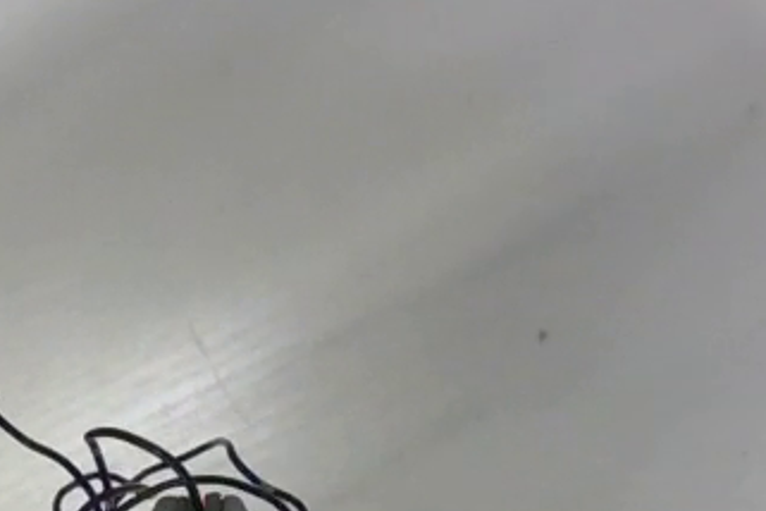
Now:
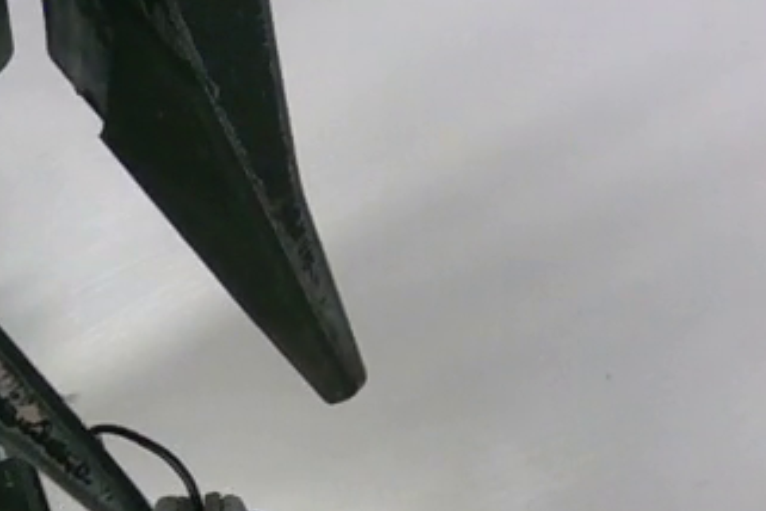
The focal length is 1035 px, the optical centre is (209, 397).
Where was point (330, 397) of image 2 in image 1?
moved
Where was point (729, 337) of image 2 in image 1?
[633, 39]
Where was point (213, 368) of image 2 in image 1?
out of view
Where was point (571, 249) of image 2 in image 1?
out of view
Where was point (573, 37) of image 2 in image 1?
out of view
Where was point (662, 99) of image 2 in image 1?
out of view
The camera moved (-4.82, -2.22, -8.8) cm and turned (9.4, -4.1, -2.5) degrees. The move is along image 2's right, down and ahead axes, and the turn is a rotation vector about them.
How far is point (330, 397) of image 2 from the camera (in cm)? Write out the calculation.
Same point in image 1: it moved, so can't triangulate
Depth by eye ≈ 16.8 cm
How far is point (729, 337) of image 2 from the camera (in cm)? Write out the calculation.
Same point in image 1: (633, 39)
Lens distortion: small
Corrected for the turn = (633, 39) rotated by (-9.4, 4.1, 2.5) degrees = (714, 232)
Shift in y = 232 - 337 = -105 px
Pixels from centre = 232 - 397 = -165 px
Depth = (focal length * move down - pixels from centre * move ahead) / shift = (1035 * (-2.22) - (-165) * (-8.8)) / (-105) = (-2297.7 - 1452) / (-105) = -3749.7 / (-105) = 35.7 cm
